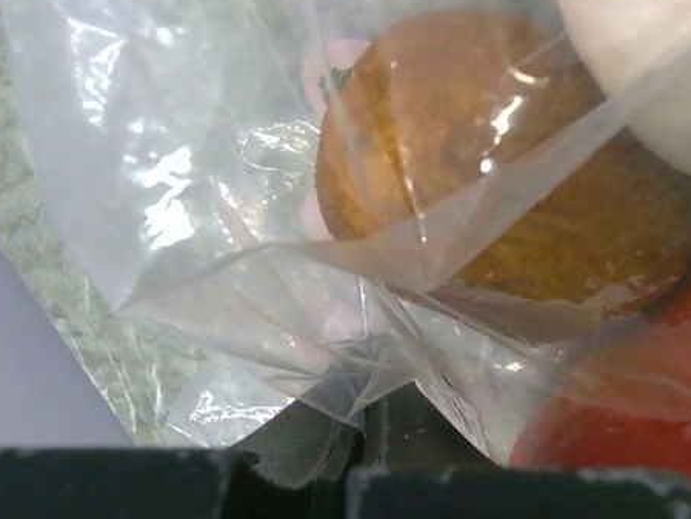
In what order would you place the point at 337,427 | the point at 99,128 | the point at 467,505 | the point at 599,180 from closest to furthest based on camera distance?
the point at 467,505 < the point at 337,427 < the point at 599,180 < the point at 99,128

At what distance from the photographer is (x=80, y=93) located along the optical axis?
200 mm

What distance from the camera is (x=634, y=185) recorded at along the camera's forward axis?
0.391ft

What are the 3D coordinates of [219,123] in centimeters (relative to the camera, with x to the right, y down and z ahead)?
(-3.7, -4.0, 18.3)

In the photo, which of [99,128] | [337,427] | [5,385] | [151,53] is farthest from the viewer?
[5,385]

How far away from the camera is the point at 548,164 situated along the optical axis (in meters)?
0.118

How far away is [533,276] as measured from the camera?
0.413ft

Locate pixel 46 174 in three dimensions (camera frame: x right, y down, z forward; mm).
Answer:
(-107, -30, 228)

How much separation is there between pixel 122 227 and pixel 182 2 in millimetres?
88

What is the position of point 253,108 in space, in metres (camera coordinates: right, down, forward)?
(-0.026, -0.042, 0.174)

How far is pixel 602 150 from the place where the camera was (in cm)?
11.8

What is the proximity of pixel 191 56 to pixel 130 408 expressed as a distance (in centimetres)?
18.9

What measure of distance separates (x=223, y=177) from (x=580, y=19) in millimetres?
118

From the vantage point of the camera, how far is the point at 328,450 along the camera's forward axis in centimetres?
8.0

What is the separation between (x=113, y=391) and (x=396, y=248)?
0.219m

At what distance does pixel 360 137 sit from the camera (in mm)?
128

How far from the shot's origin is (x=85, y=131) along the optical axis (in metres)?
0.208

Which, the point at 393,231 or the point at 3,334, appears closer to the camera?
the point at 393,231

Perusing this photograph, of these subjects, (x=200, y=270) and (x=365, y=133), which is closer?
(x=365, y=133)

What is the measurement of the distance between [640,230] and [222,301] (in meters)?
0.137

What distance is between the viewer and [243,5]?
0.158m

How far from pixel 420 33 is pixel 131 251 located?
0.147 m
